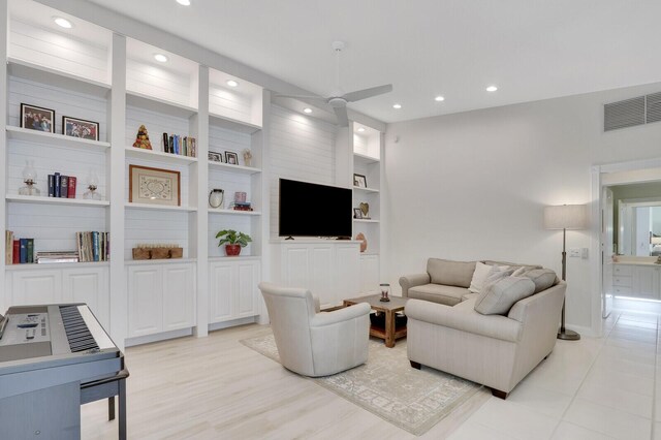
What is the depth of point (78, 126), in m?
3.545
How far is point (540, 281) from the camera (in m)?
3.291
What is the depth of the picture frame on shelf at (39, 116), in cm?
329.5
